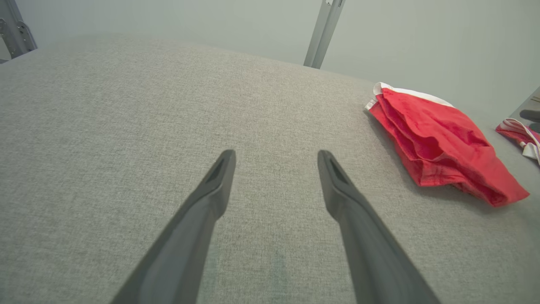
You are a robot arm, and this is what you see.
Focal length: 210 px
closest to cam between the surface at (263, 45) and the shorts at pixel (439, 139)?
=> the shorts at pixel (439, 139)
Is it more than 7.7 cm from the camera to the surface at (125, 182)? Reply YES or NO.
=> YES
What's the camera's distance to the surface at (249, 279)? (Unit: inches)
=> 5.2 in
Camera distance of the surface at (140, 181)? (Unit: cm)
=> 15.6 cm
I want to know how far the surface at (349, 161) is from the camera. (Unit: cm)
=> 22.0 cm
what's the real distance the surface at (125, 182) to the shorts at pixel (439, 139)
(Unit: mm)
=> 287 mm
